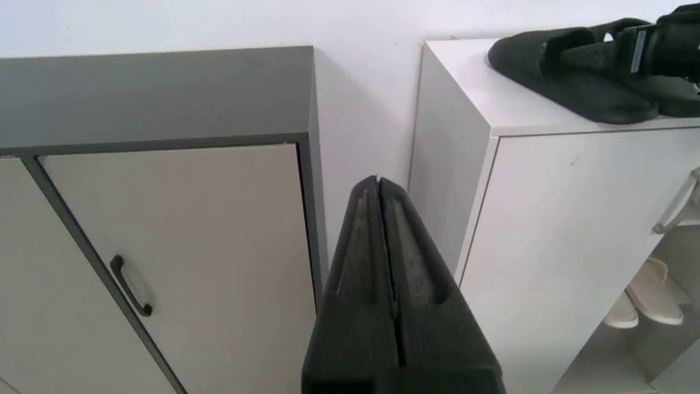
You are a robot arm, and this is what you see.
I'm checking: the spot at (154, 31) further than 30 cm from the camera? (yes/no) Yes
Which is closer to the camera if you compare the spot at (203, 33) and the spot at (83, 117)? The spot at (83, 117)
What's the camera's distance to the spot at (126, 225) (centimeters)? Approximately 36.5 cm
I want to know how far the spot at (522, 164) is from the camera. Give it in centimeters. Approximately 34.1 cm
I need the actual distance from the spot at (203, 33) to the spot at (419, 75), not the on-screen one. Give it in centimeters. Approximately 30.2 cm
